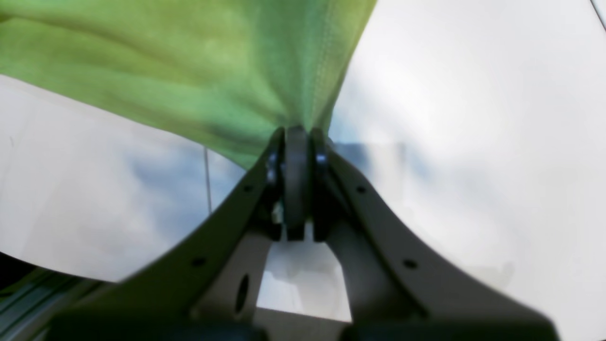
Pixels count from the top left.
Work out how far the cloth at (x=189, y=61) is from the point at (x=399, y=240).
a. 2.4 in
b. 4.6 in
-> b
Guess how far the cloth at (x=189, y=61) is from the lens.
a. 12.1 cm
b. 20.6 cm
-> a
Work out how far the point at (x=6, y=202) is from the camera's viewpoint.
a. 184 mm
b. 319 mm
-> a
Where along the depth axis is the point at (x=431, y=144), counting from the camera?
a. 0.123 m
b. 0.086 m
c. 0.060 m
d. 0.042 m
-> a
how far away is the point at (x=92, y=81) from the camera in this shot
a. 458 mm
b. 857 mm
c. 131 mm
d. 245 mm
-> c
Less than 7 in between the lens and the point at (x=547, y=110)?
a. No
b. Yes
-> b
